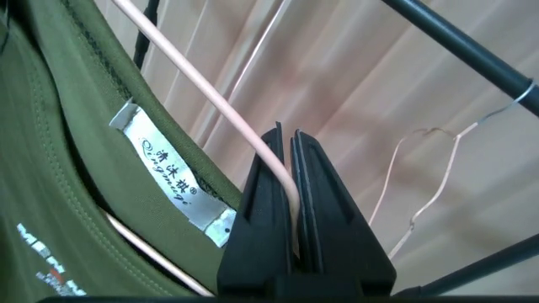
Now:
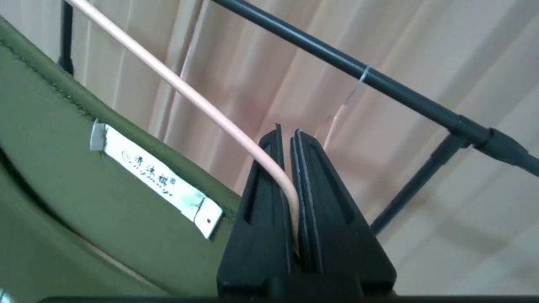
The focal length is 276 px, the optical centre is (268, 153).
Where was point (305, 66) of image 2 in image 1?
[401, 64]
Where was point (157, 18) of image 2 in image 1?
out of view
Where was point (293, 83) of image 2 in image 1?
[381, 81]
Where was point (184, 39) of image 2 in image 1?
[270, 10]
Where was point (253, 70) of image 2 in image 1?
[339, 57]
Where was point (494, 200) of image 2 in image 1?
out of view
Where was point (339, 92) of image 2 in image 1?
[435, 100]
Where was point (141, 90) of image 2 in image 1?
[211, 57]
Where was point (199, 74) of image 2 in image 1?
[277, 51]
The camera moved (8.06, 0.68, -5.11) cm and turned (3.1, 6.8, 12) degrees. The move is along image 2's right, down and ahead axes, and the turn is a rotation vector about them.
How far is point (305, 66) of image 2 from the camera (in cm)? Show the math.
Match in image 1: (401, 64)
Lens distortion: small
Without the rotation = (401, 64) rotated by (-3.1, -6.8, -12) degrees = (343, 63)
Shift in x = 343 - 305 = 38 px
Pixels from centre = 343 - 268 = 75 px
Depth = (focal length * move right - pixels from centre * move ahead) / shift = (276 * 8.06 - 75 * (-5.11)) / 38 = (2224.56 - (-383.25)) / 38 = 2607.81 / 38 = 68.6 cm
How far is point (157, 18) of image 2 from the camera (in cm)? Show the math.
Match in image 1: out of view, so can't triangulate
Estimated depth ~ 72.1 cm
